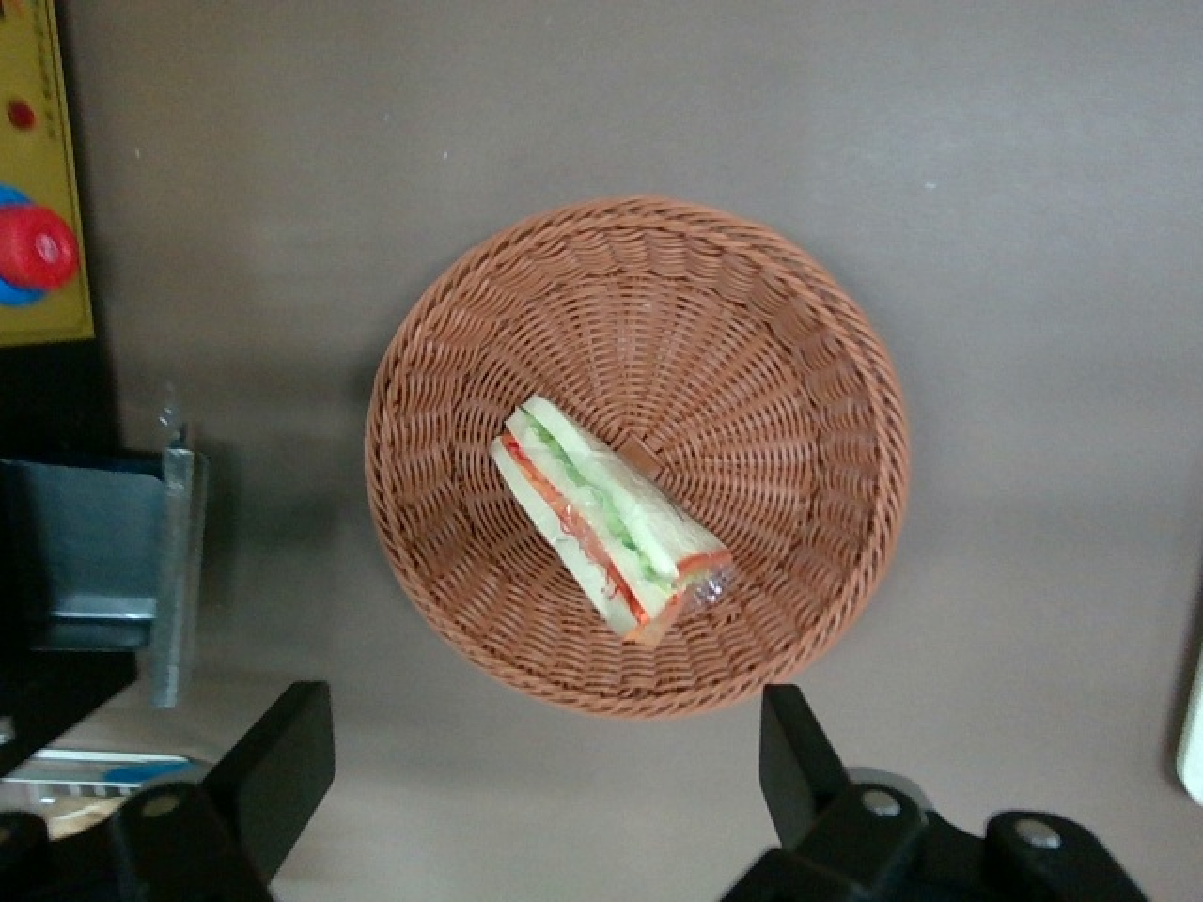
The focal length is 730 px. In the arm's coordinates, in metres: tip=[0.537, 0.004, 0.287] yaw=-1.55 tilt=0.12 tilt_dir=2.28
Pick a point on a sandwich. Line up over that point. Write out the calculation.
Sandwich: pixel (641, 559)
Where the gripper would land: (626, 439)
Gap right in the picture ≈ 0.012 m
Gap up in the picture ≈ -0.037 m
Picture right, in the arm's axes = (cos(yaw), sin(yaw)) = (cos(-1.55), sin(-1.55)) = (0.021, -1.000)
Picture up, in the arm's axes = (-sin(yaw), cos(yaw)) = (1.000, 0.021)
Move = gap right × picture right + gap up × picture up = 0.012 × (0.021, -1.000) + (-0.037) × (1.000, 0.021) = (-0.037, -0.013) m
Goal = tip + move = (0.537, 0.004) + (-0.037, -0.013) = (0.500, -0.009) m
Length of the move = √((-0.037)² + (-0.013)²) = 0.039 m
Lined up before moving (within 0.02 m)? 0.039 ≥ 0.02, so no
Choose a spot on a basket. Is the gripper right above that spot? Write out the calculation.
Basket: pixel (670, 320)
Where the gripper would land: (626, 439)
Gap right in the picture ≈ 0.024 m
Gap up in the picture ≈ 0.069 m
Picture right, in the arm's axes = (cos(yaw), sin(yaw)) = (cos(-1.55), sin(-1.55)) = (0.021, -1.000)
Picture up, in the arm's axes = (-sin(yaw), cos(yaw)) = (1.000, 0.021)
Move = gap right × picture right + gap up × picture up = 0.024 × (0.021, -1.000) + 0.069 × (1.000, 0.021) = (0.070, -0.023) m
Goal = tip + move = (0.537, 0.004) + (0.070, -0.023) = (0.607, -0.019) m
Length of the move = √(0.070² + (-0.023)²) = 0.074 m
Lined up (within 0.02 m)? 0.074 ≥ 0.02, so no
